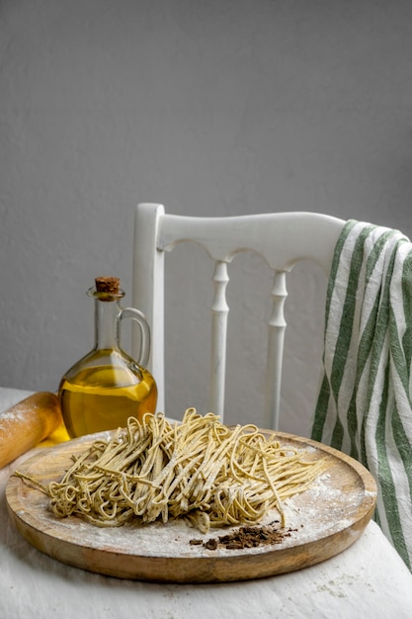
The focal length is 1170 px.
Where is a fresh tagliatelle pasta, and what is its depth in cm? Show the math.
Position in the image: (183, 474)
Endpoints: (17, 474), (322, 468)
Size in pixels = √((322 − 17)² + (474 − 468)²) = 305 px
True size ≈ 29.9 cm
Depth = focal length × true size / size in pixels = 1170 × 29.9 / 305 = 114.7 cm
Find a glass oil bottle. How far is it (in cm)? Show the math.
Position in the image: (108, 370)
Endpoints: (98, 431), (118, 279)
Size in pixels = √((118 − 98)² + (431 − 279)²) = 153 px
True size ≈ 17.7 cm
Depth = focal length × true size / size in pixels = 1170 × 17.7 / 153 = 135.4 cm
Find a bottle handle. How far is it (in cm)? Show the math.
Position in the image: (142, 330)
Endpoints: (131, 308), (146, 366)
Size in pixels = √((146 − 131)² + (366 − 308)²) = 60 px
True size ≈ 7.5 cm
Depth = focal length × true size / size in pixels = 1170 × 7.5 / 60 = 146.2 cm
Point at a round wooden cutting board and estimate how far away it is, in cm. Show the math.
Position in the image: (175, 543)
Endpoints: (18, 528), (368, 522)
Size in pixels = √((368 − 18)² + (528 − 522)²) = 350 px
True size ≈ 32.1 cm
Depth = focal length × true size / size in pixels = 1170 × 32.1 / 350 = 107.3 cm
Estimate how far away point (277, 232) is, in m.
1.510
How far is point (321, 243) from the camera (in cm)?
147.6
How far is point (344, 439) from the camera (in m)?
1.464
